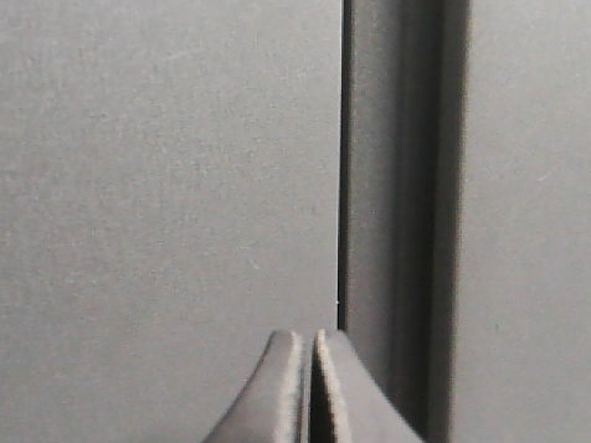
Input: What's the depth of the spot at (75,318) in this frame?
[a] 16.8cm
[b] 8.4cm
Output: a
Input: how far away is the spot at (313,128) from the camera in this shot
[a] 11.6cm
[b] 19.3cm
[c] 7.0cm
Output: b
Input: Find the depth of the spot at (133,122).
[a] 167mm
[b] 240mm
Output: a
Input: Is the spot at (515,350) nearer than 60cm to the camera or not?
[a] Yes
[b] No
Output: a
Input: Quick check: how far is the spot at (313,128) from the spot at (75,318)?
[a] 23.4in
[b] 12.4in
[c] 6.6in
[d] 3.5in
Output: d
